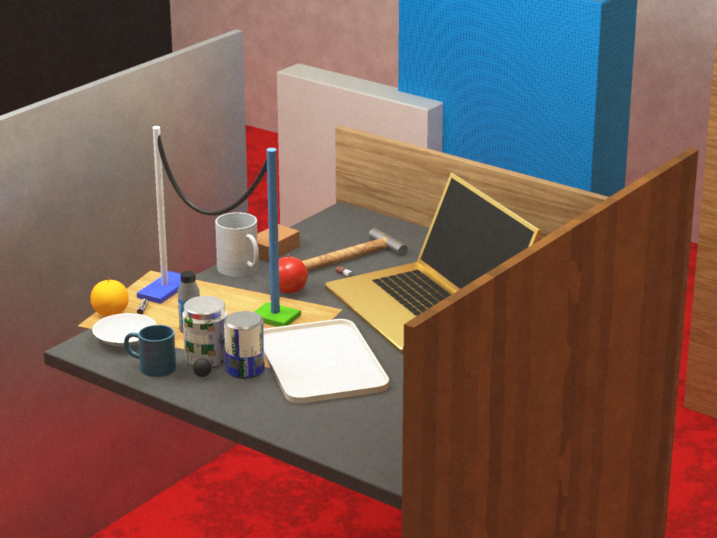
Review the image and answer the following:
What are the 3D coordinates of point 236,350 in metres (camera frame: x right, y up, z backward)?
(-0.229, -0.153, -3.287)

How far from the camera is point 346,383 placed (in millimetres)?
3289

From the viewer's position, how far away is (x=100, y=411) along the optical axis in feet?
13.336

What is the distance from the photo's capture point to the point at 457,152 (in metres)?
4.737

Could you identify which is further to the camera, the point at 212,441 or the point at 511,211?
the point at 212,441

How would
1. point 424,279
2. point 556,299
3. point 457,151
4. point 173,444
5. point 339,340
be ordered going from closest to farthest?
point 556,299 → point 339,340 → point 424,279 → point 173,444 → point 457,151

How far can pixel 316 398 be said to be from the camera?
3.232 meters

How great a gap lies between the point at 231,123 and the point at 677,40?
1.858 m

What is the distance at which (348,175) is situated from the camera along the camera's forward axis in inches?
159.30

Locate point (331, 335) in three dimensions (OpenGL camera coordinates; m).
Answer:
(-0.054, -0.132, -3.466)

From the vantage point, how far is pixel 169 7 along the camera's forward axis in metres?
6.694

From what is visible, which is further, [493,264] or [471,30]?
[471,30]

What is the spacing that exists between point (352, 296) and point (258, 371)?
0.367 meters

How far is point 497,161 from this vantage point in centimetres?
466.4

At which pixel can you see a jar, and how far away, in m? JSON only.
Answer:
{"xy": [205, 329], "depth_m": 3.309}

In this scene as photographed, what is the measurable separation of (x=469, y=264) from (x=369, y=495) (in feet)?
2.491

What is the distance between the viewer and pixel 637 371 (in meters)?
3.517

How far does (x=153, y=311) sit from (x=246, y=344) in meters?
0.361
